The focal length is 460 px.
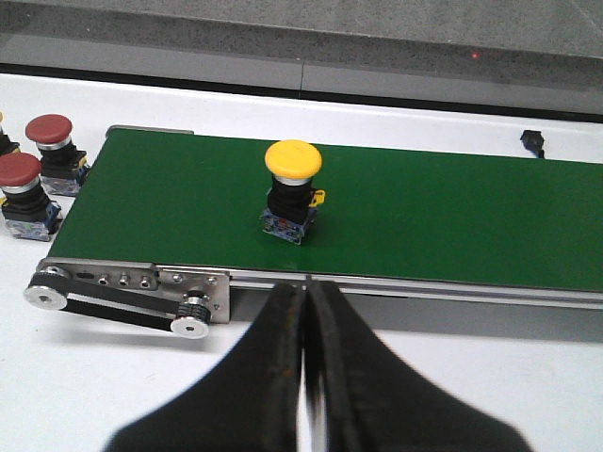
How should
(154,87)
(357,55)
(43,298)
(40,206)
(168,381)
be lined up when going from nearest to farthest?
(43,298) < (168,381) < (40,206) < (357,55) < (154,87)

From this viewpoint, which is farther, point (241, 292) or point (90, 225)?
point (241, 292)

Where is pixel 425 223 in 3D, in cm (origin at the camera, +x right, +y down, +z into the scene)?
(9.9, 1.5, 37.3)

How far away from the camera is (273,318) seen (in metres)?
0.096

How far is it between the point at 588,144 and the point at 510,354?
0.347 meters

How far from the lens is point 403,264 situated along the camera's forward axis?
34.2 cm

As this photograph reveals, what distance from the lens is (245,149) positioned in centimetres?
42.1

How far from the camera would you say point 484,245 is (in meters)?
0.361

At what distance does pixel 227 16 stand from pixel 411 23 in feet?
0.729

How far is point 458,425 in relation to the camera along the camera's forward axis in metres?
0.061

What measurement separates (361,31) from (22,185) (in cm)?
38.6

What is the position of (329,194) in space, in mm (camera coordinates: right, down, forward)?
(23, -9, 389)

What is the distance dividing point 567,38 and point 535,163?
244 mm

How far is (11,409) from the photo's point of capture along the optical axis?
0.315 m

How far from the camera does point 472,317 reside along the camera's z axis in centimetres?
39.9

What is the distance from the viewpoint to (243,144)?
42.5cm

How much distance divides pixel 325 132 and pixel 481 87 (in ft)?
0.690

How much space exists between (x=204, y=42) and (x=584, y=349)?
19.64 inches

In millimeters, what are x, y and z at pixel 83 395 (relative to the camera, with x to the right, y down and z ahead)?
(-153, 134, 326)

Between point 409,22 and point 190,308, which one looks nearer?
point 190,308

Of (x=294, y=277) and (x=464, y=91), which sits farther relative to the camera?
(x=464, y=91)

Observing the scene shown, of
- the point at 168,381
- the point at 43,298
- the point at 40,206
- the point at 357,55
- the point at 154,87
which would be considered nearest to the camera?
the point at 43,298

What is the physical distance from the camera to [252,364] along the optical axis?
7.7cm
